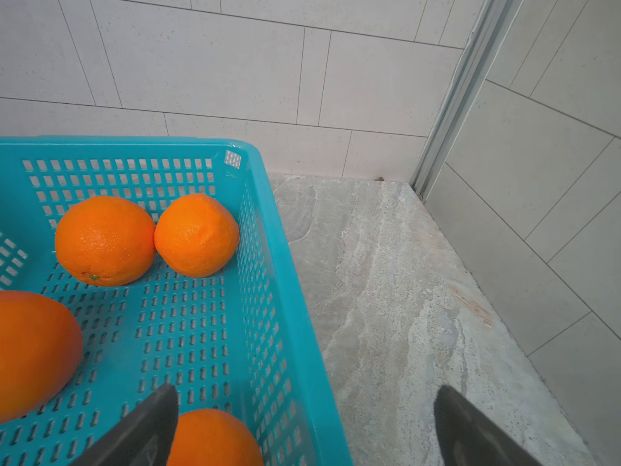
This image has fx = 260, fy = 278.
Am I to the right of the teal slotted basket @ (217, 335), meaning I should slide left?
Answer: yes
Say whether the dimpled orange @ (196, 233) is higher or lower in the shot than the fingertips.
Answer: higher
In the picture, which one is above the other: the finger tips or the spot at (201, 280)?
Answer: the spot at (201, 280)
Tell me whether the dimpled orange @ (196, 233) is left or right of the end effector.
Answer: left
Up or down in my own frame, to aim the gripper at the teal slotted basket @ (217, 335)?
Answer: down
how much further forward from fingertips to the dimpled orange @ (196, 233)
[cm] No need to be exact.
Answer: 14 cm
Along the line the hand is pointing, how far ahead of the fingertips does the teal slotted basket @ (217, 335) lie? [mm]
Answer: 109 mm
